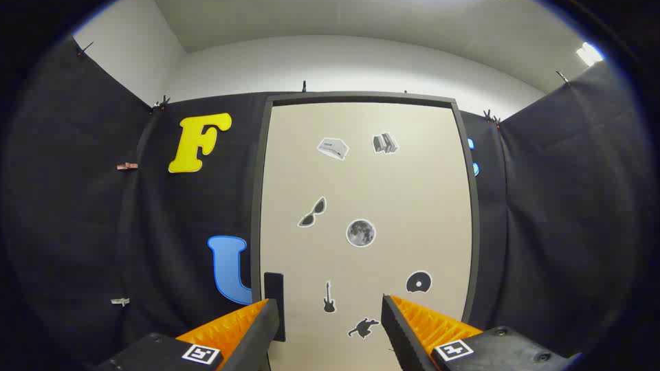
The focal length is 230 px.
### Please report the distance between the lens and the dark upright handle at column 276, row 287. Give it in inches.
The camera is 11.7 in from the dark upright handle at column 276, row 287.

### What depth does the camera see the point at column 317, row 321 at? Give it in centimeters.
The point at column 317, row 321 sits about 27.8 cm away.

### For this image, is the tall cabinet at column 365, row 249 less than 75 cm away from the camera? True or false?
True

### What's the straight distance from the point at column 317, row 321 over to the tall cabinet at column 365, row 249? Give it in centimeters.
Just about 14.7 cm.

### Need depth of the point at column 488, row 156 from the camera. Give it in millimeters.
The camera is 969 mm from the point at column 488, row 156.

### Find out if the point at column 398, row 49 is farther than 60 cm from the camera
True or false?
True

